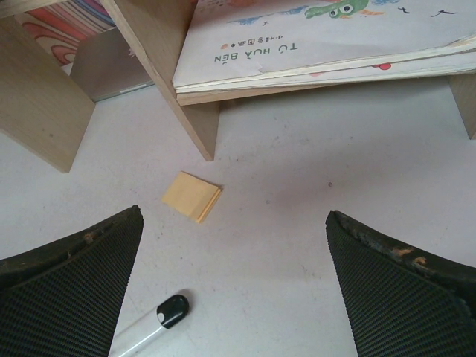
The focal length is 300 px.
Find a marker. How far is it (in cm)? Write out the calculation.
Pixel: (156, 323)
Endpoints: (141, 318), (155, 338)
Size in pixels = √((155 - 141)² + (338 - 318)²) = 24 px
Real size ≈ 2.7 cm
Depth = focal length · real size / size in pixels = 300 · 2.7 / 24 = 33.8 cm
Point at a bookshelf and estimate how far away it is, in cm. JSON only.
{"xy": [152, 25], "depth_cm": 27.3}
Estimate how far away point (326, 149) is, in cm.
37.6
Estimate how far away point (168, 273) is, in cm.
35.3
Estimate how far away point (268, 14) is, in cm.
31.1
